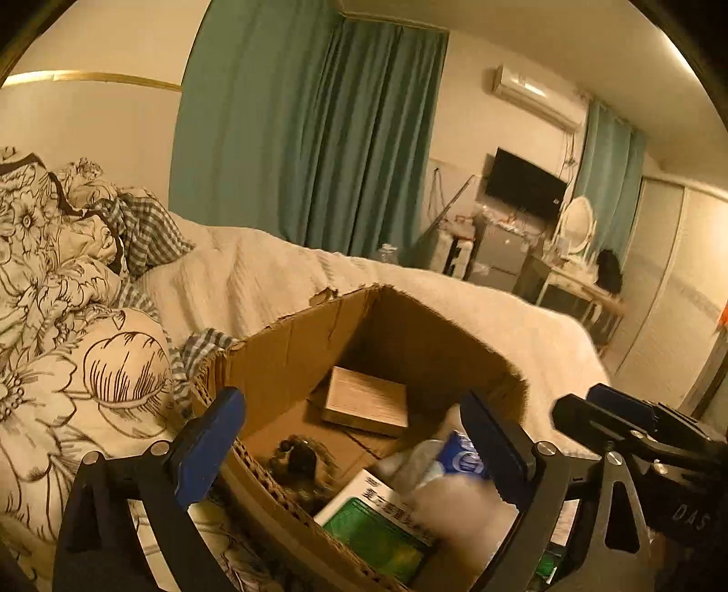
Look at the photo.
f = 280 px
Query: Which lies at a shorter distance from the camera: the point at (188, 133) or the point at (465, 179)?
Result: point at (188, 133)
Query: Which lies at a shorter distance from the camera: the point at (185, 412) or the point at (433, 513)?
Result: point at (433, 513)
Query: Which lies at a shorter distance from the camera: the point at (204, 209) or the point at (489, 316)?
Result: point at (489, 316)
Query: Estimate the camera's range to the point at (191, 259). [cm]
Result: 54.7
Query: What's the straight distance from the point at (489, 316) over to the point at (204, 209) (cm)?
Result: 112.2
